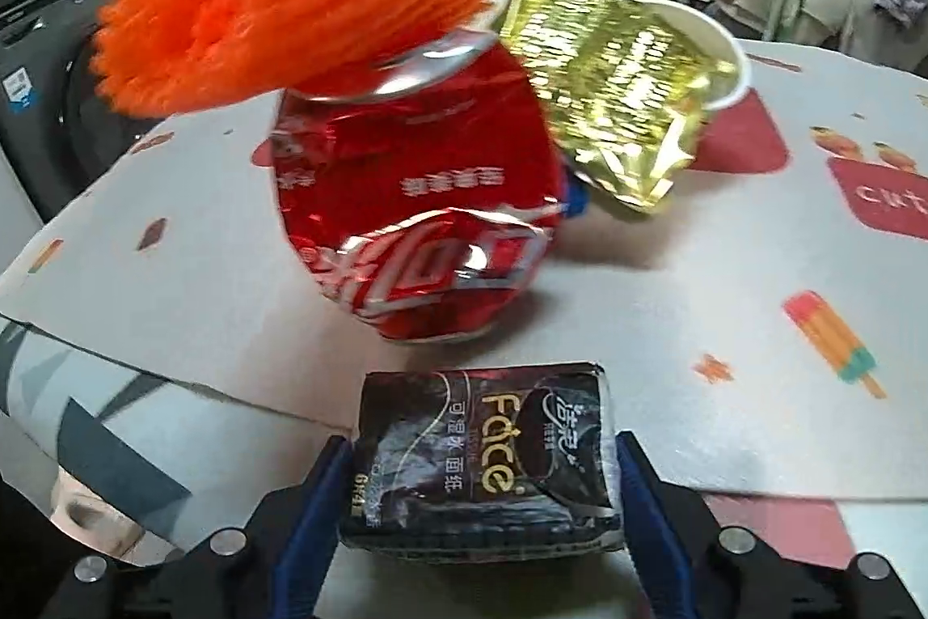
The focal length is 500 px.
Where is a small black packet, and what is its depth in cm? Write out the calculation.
Location: (474, 465)
Opposite edges: (356, 470), (614, 458)
Apparent size = √((614 - 356)² + (470 - 458)²) = 258 px
Actual size ≈ 5.8 cm
Distance from the camera = focal length × actual size / apparent size = 500 × 5.8 / 258 = 11.2 cm
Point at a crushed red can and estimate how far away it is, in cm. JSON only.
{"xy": [421, 184], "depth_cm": 15.3}
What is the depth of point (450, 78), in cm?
13.5
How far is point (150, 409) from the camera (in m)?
0.179
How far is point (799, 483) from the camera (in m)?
0.120
